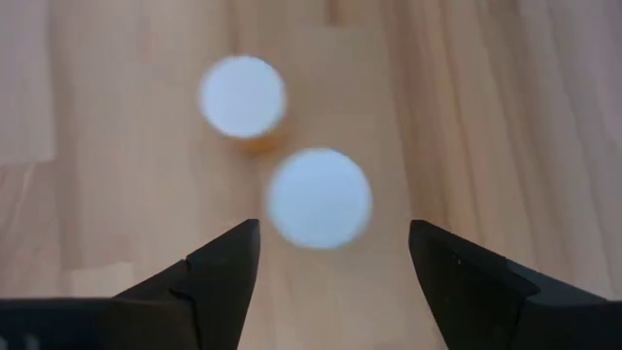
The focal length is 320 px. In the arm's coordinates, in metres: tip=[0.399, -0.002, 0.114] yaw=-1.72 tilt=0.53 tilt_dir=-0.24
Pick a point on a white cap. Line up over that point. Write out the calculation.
White cap: at (318, 190)
Spot straight below the gripper: (330, 231)
Offset right in the picture ~ -0.005 m
Offset up in the picture ~ 0.018 m
Picture right, in the arm's axes = (cos(yaw), sin(yaw)) = (cos(-1.72), sin(-1.72)) = (-0.149, -0.989)
Picture up, in the arm's axes = (-sin(yaw), cos(yaw)) = (0.989, -0.149)
Move = offset right * picture right + offset up * picture up = -0.005 * (-0.149, -0.989) + 0.018 * (0.989, -0.149) = (0.019, 0.002) m
Target = tip + move = (0.399, -0.002) + (0.019, 0.002) = (0.418, 0.000) m
Distance to move = sqrt(0.019**2 + 0.002**2) = 0.019 m
Lined up already (within 0.02 m)? 0.019 < 0.02, so yes
